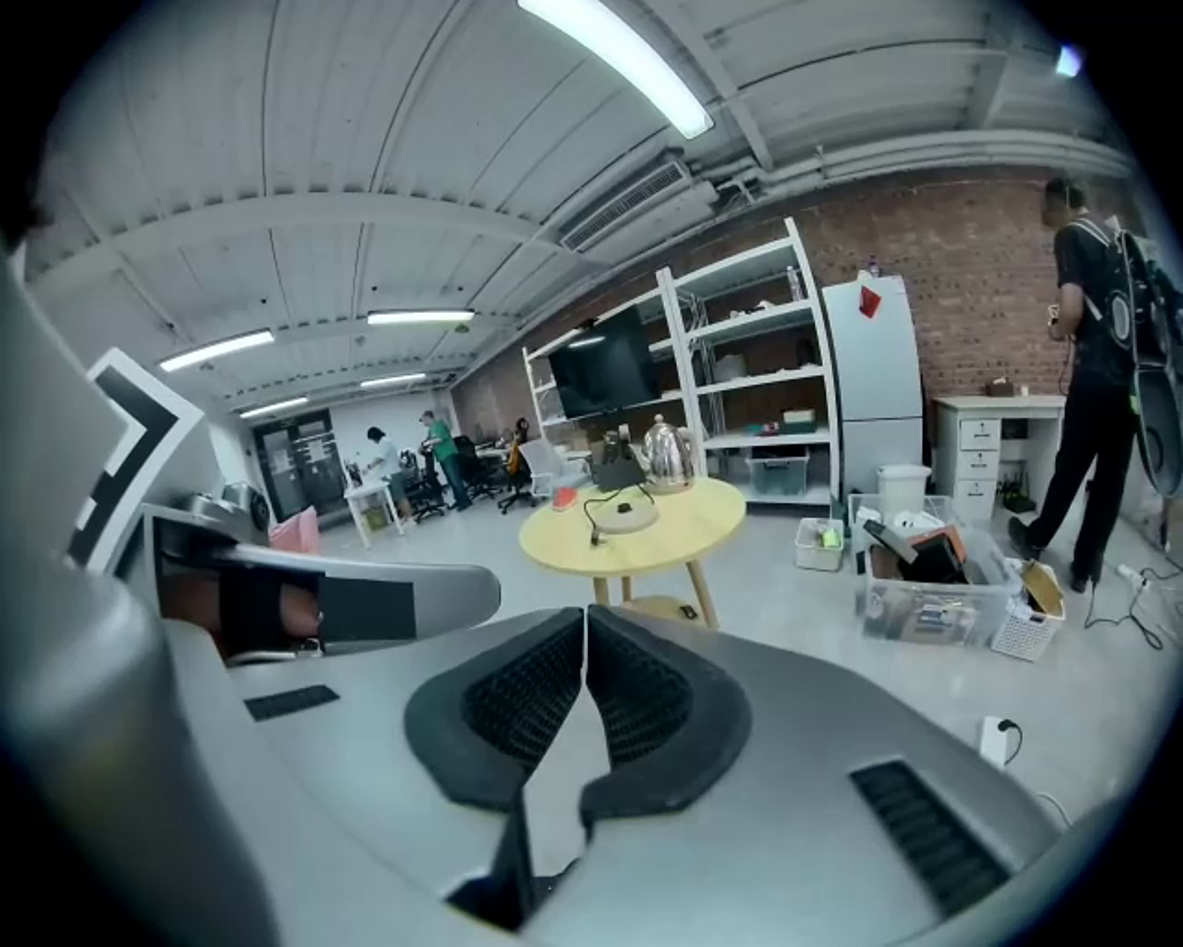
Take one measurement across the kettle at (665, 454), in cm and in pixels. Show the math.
Physical size ≈ 17.1 cm
Edges: (634, 454), (692, 454)
Size in the image = 692 - 634 = 58 px
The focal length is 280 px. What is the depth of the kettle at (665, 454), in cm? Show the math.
Distance = focal length · physical size / size in the image = 280 · 17.1 / 58 = 82.6 cm
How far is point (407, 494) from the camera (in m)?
4.037
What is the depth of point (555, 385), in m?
3.124
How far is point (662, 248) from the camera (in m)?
2.294
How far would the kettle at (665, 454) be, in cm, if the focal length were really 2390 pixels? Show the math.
Distance = focal length · physical size / size in the image = 2390 · 17.1 / 58 = 704.6 cm
